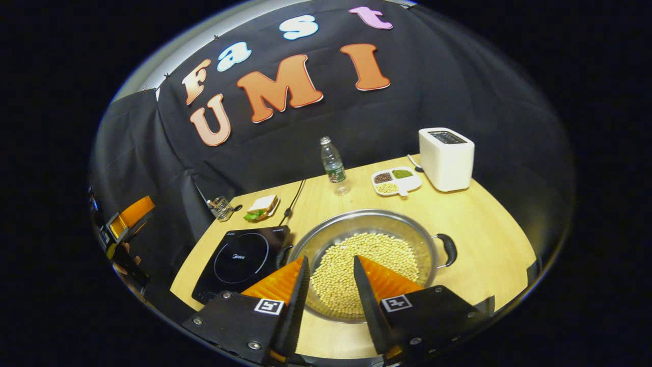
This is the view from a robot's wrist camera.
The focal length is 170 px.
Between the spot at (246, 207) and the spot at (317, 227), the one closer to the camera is the spot at (317, 227).
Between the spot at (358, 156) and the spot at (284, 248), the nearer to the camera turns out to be the spot at (284, 248).
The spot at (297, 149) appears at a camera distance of seven hundred forty-two millimetres.
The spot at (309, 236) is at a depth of three hundred thirty-eight millimetres.
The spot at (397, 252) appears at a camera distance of two hundred eighty-seven millimetres.
